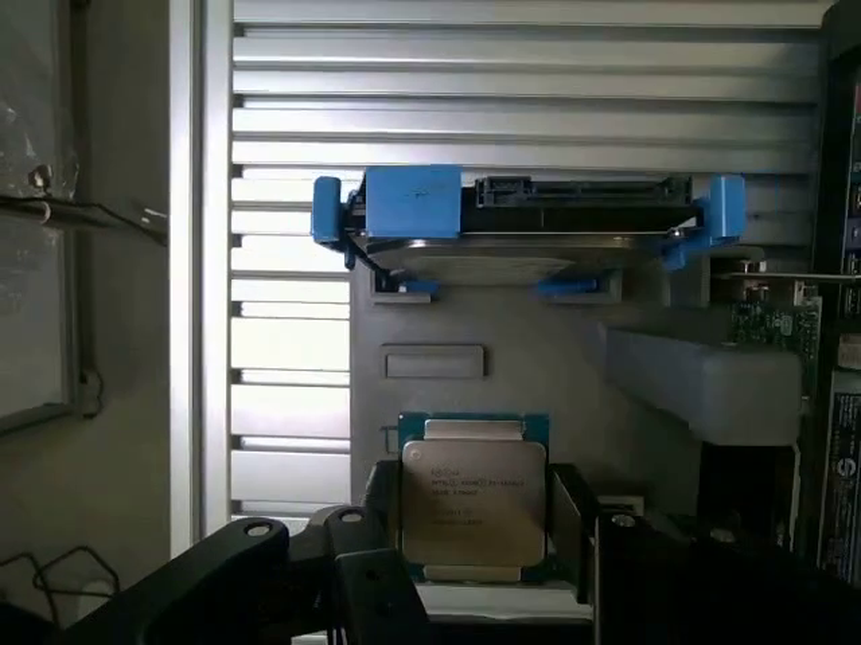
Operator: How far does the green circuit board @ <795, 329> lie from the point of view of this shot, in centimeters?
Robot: Approximately 22.4 centimetres.
